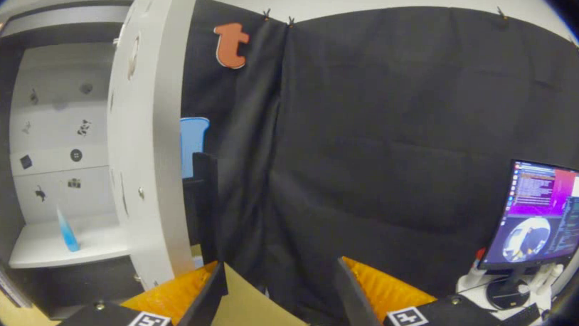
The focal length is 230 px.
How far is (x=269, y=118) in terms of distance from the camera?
107.6 centimetres

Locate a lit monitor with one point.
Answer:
(545, 214)

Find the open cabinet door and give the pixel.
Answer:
(150, 144)

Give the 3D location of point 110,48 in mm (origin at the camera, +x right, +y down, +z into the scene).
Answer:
(-546, -422, 474)

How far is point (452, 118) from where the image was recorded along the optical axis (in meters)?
0.615

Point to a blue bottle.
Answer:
(67, 232)

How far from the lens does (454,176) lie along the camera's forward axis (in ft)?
2.065

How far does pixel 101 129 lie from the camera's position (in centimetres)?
51.8

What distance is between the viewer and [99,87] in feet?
1.598

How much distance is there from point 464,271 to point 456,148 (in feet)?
1.704

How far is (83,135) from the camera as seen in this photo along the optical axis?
0.475 m

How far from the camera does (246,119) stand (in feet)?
3.275

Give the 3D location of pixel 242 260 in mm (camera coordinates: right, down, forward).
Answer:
(-252, 598, 1137)

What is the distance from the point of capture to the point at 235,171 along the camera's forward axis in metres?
1.023
